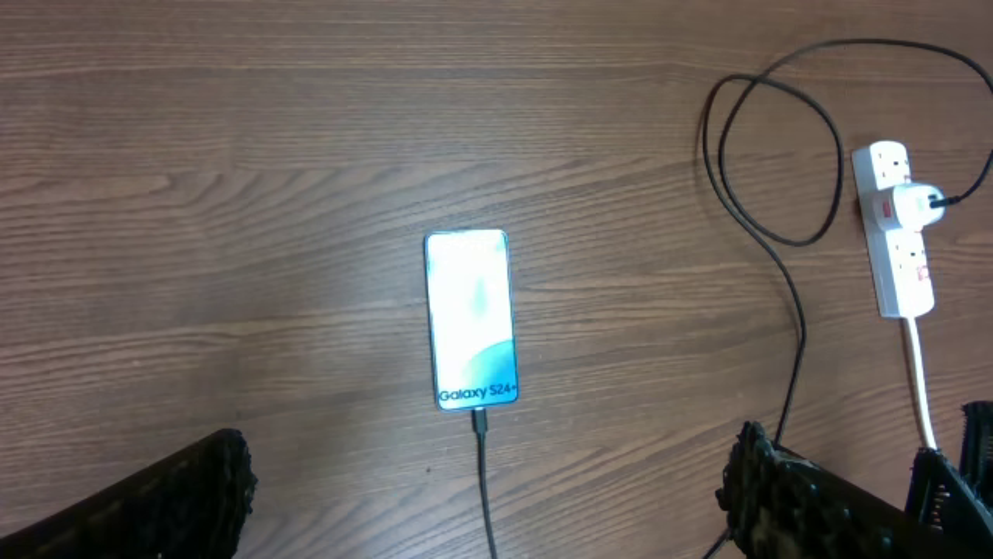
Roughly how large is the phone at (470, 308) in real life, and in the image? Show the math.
Actual span ≈ 15.9 cm
Endpoints: (465, 230), (477, 408)
Span in the image = √((477 - 465)² + (408 - 230)²) = 178 px
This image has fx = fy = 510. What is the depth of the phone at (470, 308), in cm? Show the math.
Distance from the camera = focal length · actual span / span in the image = 510 · 15.9 / 178 = 45.6 cm
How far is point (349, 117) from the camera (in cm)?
44.5
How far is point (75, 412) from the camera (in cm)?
37.2
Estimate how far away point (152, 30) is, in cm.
40.7
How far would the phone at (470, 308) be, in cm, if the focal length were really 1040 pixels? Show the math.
Distance from the camera = focal length · actual span / span in the image = 1040 · 15.9 / 178 = 92.9 cm
